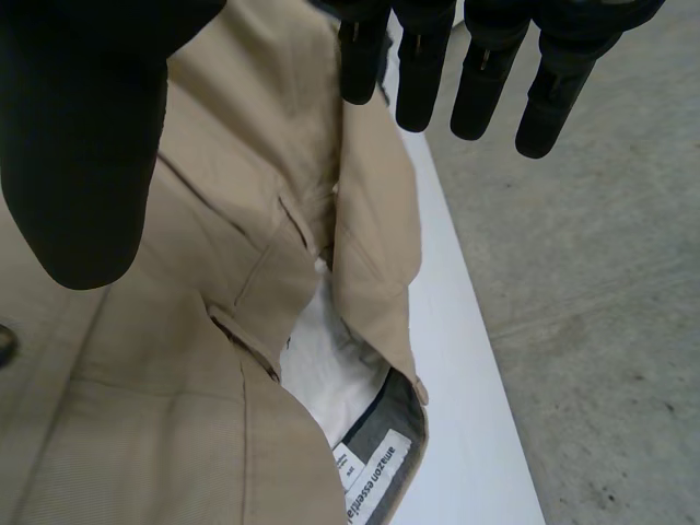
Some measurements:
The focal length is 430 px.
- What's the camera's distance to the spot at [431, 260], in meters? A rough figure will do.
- Roughly 0.56 meters from the viewpoint.
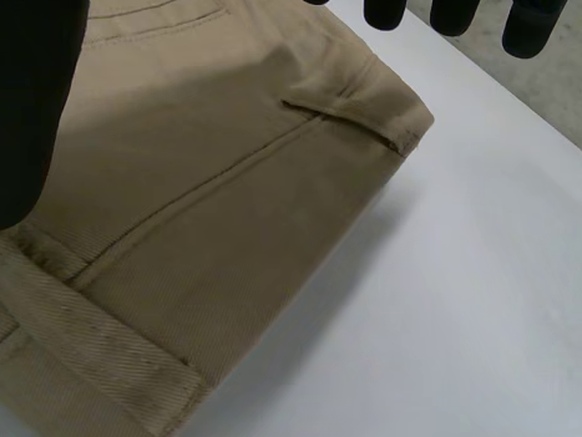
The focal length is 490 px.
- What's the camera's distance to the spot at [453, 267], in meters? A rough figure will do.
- Roughly 0.23 meters from the viewpoint.
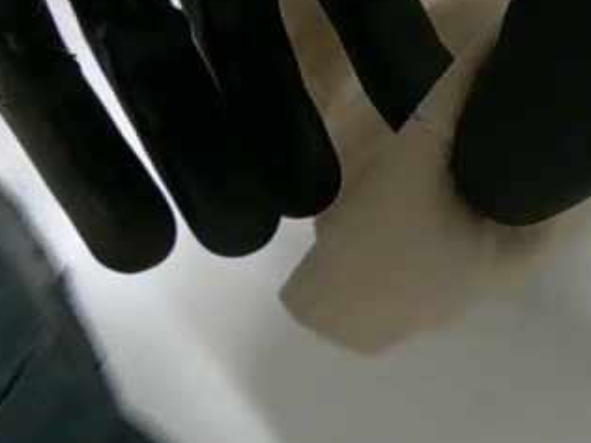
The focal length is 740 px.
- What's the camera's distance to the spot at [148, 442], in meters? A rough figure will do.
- Roughly 0.20 meters from the viewpoint.
